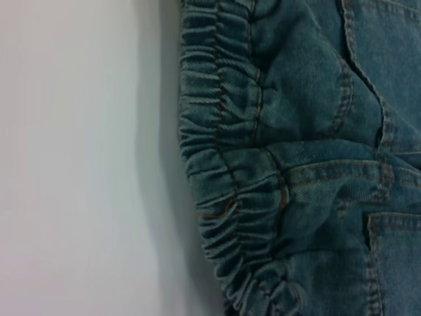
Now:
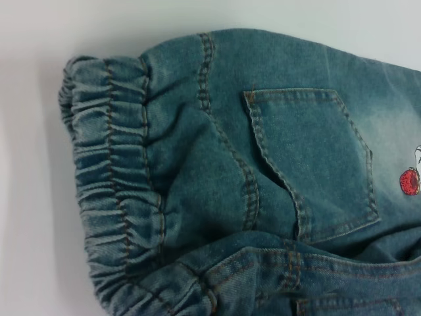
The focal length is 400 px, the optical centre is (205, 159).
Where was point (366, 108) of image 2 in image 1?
out of view
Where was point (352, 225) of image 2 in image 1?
out of view
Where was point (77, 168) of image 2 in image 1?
[185, 28]
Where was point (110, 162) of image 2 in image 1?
[215, 29]
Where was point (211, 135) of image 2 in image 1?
[310, 22]
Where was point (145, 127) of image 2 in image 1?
[252, 2]
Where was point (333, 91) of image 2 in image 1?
[420, 14]
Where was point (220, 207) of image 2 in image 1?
[316, 93]
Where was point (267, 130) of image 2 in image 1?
[357, 36]
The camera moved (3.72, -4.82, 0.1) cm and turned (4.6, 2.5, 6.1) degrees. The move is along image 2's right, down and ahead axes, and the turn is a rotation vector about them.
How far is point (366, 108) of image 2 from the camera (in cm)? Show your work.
In image 1: out of view, so can't triangulate
Depth ≈ 35.5 cm
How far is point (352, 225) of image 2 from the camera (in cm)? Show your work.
In image 1: out of view, so can't triangulate
Depth ≈ 28.9 cm
